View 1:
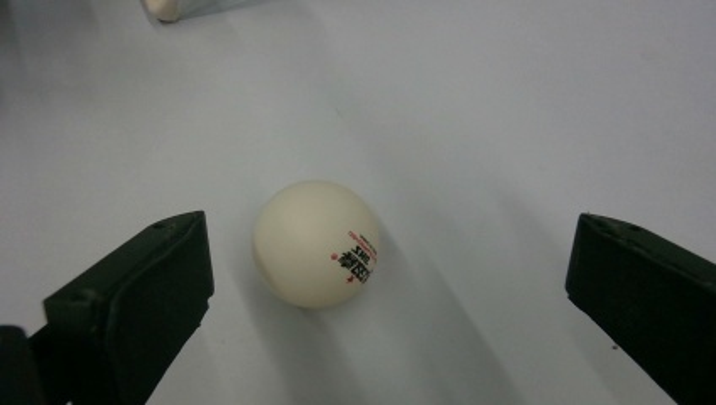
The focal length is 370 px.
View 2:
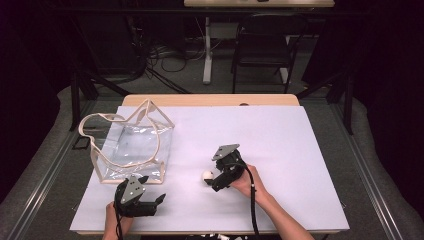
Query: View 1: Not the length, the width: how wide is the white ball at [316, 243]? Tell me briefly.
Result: 3.6 centimetres or so.
